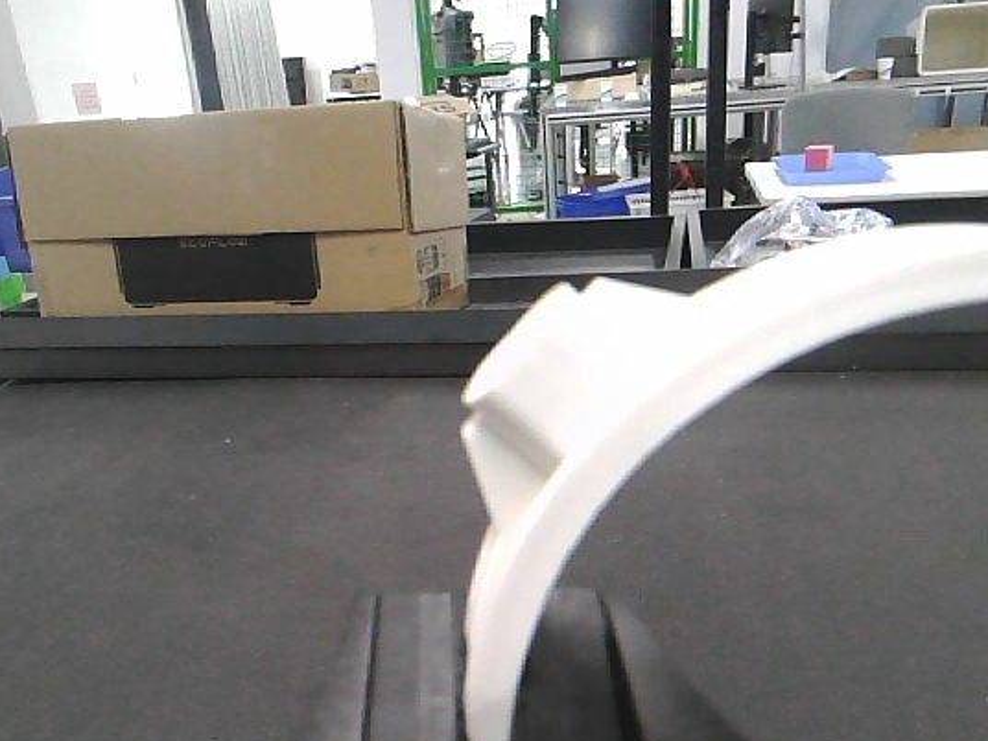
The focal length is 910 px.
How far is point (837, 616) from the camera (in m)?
0.567
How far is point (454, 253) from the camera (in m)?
1.144
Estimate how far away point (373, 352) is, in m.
1.025
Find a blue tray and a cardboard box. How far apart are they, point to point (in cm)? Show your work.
Blue tray: at (852, 164), depth: about 214.5 cm
Cardboard box: at (308, 209), depth: about 100.1 cm
Gap across the image: about 110.9 cm
Depth gap = 214.5 - 100.1 = 114.4 cm
Distance = sqrt(gap across the image^2 + depth gap^2) = sqrt(110.9^2 + 114.4^2) = 159.3 cm
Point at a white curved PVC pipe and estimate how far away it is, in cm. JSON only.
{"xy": [607, 367], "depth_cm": 8.7}
